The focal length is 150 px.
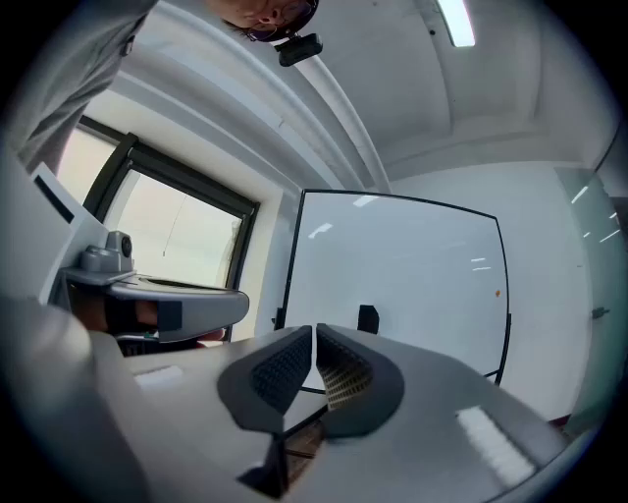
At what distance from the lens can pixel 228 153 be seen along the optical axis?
61.4 cm

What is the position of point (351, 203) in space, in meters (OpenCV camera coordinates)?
(0.177, -0.219, 0.677)

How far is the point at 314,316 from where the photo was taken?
54.4 centimetres

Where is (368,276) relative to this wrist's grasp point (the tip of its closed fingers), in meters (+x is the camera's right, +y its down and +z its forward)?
(0.223, 0.054, 0.462)

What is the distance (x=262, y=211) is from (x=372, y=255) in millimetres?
735

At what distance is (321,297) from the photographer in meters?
0.564

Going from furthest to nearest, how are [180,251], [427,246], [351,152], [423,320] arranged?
[351,152] → [180,251] → [427,246] → [423,320]

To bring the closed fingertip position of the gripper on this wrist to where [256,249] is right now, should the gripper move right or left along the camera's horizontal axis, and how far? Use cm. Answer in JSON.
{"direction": "left", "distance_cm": 32.8}

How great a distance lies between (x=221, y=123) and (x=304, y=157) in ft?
1.741

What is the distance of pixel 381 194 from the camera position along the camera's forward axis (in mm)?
686

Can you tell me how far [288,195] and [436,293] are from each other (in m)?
0.921

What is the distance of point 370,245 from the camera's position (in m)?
0.608

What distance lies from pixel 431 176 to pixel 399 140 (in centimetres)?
66.6

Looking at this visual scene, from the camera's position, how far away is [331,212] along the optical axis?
0.674 metres

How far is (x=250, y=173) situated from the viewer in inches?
28.78

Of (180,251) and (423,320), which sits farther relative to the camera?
(180,251)

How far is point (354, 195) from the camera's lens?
2.269ft

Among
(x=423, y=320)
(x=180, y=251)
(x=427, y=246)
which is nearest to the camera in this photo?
(x=423, y=320)

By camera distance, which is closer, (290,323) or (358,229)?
(290,323)

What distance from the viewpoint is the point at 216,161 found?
0.654 m

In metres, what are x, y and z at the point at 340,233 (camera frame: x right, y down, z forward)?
(0.111, -0.072, 0.638)

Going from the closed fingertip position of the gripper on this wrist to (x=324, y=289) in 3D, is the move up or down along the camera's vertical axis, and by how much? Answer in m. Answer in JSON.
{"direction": "down", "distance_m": 0.103}

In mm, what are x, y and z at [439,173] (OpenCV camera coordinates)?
(1360, -835, 1229)

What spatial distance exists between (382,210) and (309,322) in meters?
0.587

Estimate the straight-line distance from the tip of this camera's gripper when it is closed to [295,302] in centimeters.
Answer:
49.1

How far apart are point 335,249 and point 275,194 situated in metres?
0.539

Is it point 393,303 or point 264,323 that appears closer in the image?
point 393,303
